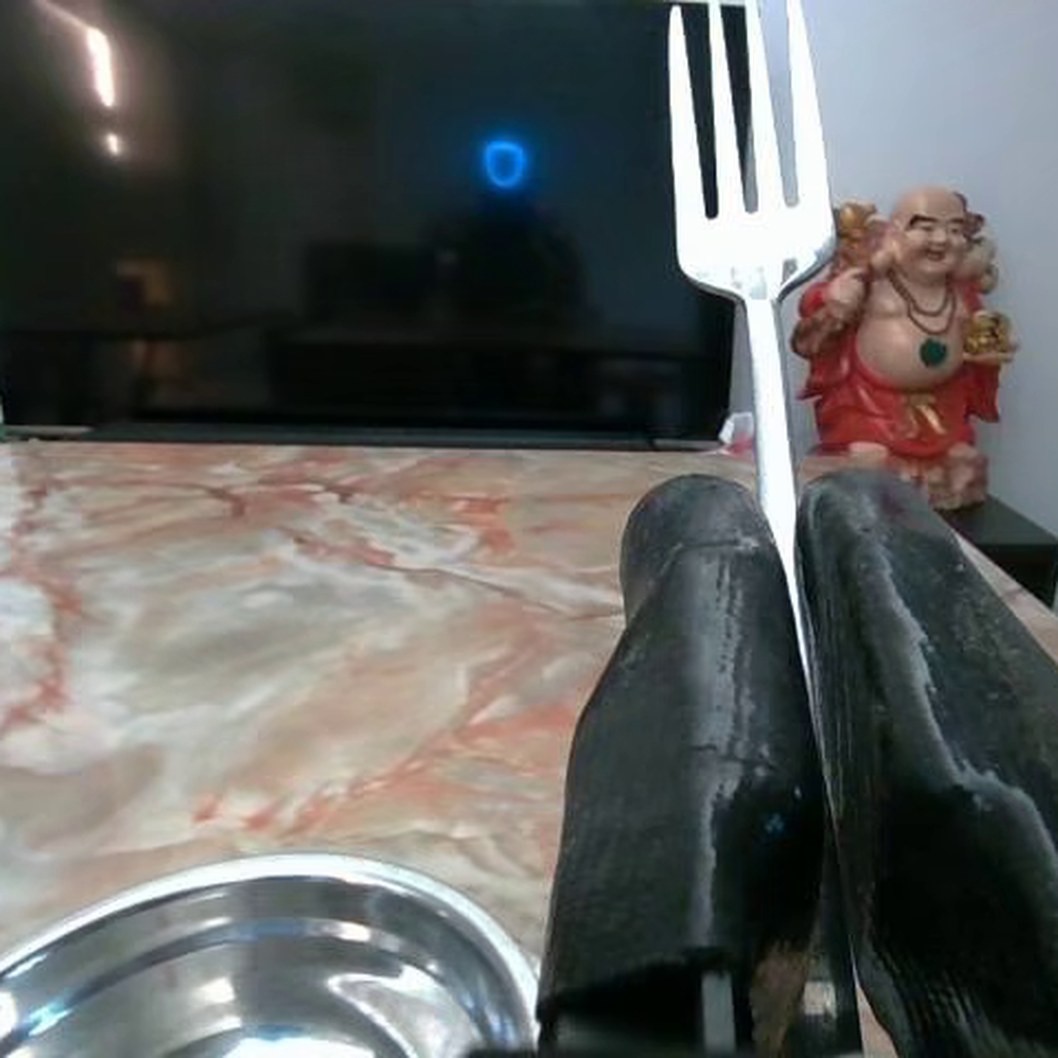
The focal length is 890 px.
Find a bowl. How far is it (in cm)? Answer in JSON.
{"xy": [261, 957], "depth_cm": 22.8}
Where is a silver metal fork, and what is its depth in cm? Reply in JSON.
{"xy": [746, 254], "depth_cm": 12.7}
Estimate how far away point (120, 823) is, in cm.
33.3
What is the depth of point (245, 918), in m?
0.232
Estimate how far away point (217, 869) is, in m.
0.239
